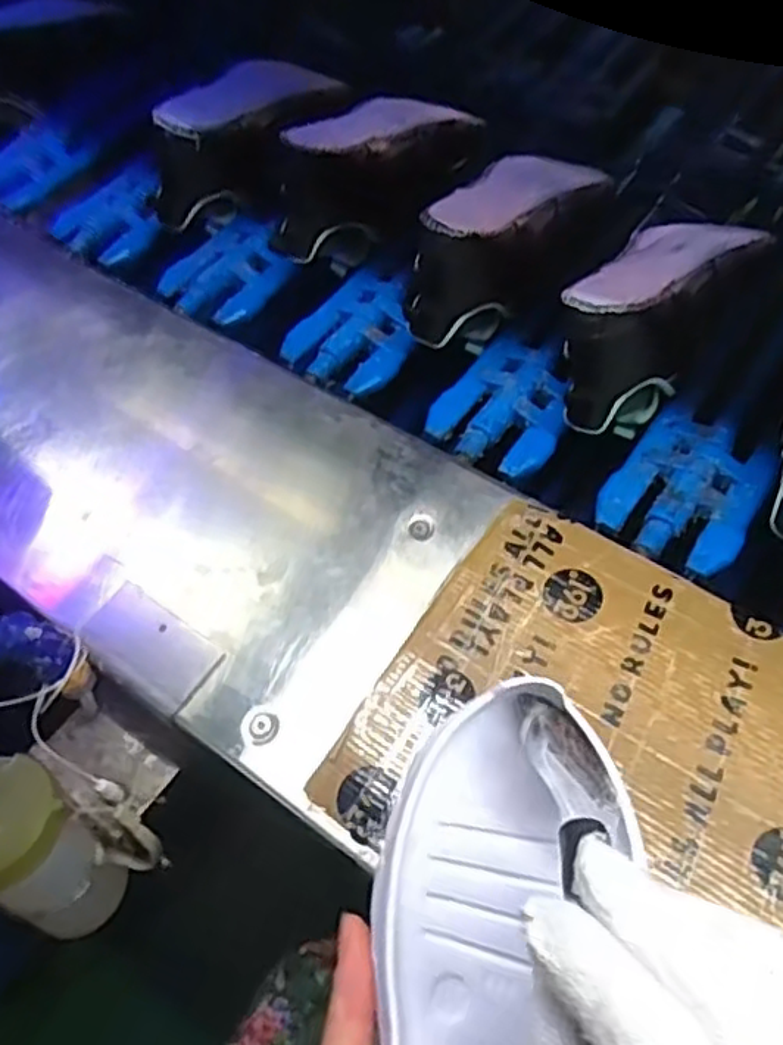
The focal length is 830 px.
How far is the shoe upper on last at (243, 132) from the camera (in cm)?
72.0
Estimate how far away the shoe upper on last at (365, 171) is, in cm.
68.1
